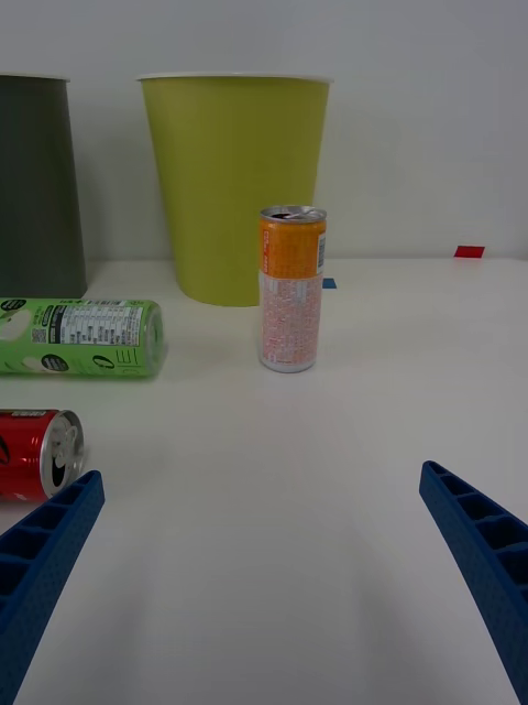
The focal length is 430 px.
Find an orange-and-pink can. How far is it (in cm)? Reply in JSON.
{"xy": [292, 248], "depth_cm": 32.2}
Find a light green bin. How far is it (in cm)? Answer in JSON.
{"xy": [215, 155], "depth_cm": 41.3}
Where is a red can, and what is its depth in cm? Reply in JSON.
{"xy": [33, 456], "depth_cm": 23.2}
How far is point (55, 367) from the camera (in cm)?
35.3
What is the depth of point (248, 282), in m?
0.487
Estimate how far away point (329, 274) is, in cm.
60.1
